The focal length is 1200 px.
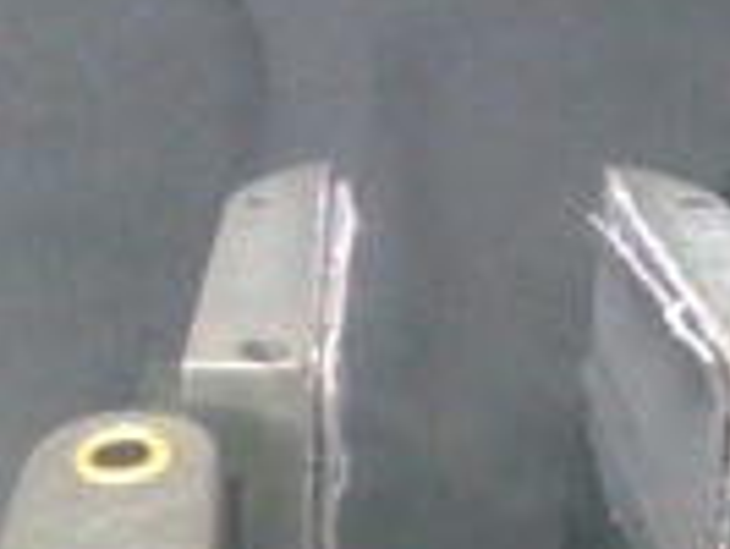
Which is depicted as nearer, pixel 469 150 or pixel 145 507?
pixel 145 507

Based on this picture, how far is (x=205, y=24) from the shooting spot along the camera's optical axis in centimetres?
19.1

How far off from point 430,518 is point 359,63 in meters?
0.072

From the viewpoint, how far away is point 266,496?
0.244 feet

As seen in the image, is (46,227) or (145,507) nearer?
(145,507)

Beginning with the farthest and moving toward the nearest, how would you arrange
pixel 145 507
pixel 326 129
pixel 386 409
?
1. pixel 326 129
2. pixel 386 409
3. pixel 145 507

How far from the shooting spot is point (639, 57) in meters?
0.173

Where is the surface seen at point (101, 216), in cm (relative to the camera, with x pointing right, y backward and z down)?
(-3.9, -17.7, -0.9)

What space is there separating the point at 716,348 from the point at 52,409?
108 mm

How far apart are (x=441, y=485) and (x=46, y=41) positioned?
0.340 ft

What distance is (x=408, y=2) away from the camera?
0.183m

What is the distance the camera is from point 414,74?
6.93 inches

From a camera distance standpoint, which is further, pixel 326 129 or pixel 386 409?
pixel 326 129

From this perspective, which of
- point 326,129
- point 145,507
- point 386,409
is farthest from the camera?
point 326,129

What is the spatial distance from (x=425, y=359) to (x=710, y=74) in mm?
60

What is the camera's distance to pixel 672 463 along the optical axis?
0.284ft

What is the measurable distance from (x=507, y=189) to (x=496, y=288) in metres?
0.015

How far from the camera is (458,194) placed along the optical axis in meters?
0.165

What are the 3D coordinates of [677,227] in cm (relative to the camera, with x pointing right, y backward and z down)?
(2.5, -9.5, -0.4)

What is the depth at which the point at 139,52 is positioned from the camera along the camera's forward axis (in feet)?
0.626

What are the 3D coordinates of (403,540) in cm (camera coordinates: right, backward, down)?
(0.5, -14.2, 3.1)

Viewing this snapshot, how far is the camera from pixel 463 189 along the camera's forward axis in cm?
16.6
